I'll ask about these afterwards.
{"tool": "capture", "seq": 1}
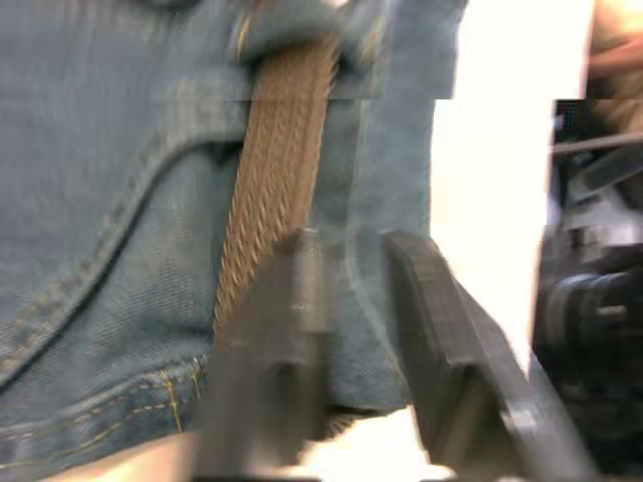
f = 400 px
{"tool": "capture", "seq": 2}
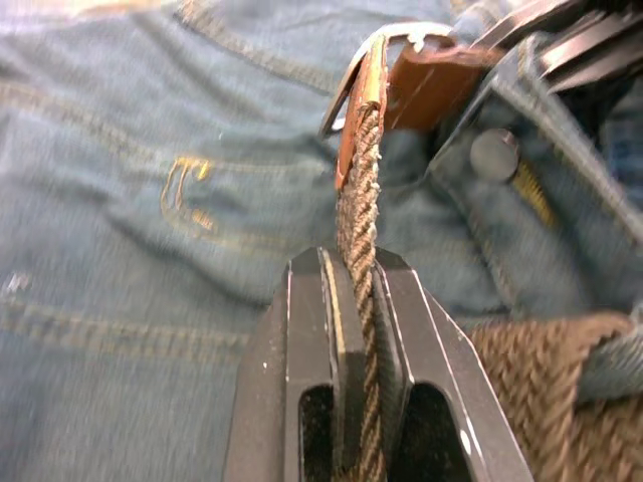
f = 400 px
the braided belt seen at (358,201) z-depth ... 3 in.
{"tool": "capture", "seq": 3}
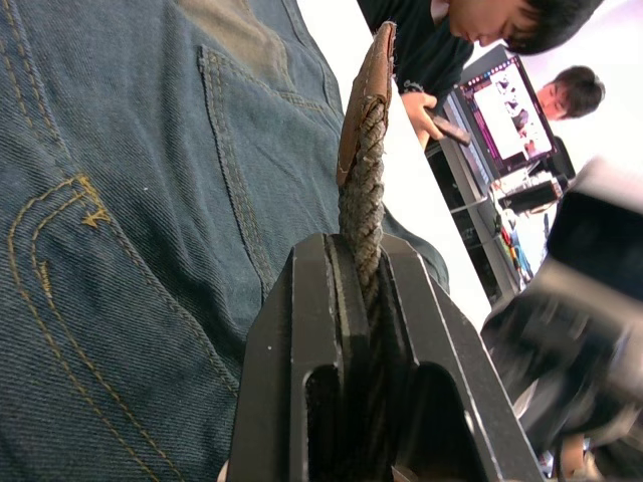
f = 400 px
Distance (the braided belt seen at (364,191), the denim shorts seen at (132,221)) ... 4 in.
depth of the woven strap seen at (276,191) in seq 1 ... 5 in.
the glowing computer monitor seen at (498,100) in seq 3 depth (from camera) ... 51 in.
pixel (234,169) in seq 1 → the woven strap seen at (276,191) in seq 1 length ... 1 in.
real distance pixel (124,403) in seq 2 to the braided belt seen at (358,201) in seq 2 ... 4 in.
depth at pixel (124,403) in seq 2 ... 5 in.
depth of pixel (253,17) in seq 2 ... 10 in.
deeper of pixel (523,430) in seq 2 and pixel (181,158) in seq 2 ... Pixel (181,158) in seq 2.
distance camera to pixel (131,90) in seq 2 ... 8 in.
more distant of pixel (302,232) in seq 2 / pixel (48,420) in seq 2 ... Pixel (302,232) in seq 2.
